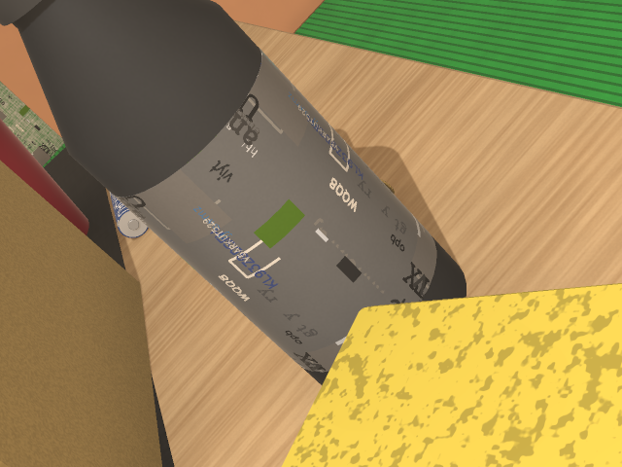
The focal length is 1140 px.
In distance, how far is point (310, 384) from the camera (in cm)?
34.7

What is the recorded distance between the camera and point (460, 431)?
23.4 centimetres

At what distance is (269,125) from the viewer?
281mm

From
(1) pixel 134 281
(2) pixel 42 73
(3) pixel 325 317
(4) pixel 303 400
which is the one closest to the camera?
(2) pixel 42 73

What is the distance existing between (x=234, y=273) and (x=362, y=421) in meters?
0.06

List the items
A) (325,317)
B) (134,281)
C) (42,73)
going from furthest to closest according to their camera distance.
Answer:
1. (134,281)
2. (325,317)
3. (42,73)

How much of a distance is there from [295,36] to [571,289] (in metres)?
0.34

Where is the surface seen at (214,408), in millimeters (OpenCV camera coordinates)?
(-32, 57, 375)

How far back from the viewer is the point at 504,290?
315 millimetres

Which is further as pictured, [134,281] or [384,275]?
[134,281]

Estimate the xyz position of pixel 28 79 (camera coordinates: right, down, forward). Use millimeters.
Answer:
(-609, -332, 2452)

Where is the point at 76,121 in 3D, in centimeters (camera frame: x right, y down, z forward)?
(-5.7, -2.7, 27.4)

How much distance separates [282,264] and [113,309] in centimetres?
15.7

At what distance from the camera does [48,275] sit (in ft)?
1.32

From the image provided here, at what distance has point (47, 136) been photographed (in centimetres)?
330.6

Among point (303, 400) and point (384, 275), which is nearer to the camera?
point (384, 275)

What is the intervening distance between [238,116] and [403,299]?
7.0 centimetres

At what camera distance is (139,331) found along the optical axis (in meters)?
0.44

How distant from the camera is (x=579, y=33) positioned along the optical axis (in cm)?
182.1

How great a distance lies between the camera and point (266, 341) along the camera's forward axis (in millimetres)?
381

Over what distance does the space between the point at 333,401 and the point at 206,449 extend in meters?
0.10

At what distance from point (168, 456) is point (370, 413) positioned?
0.437ft
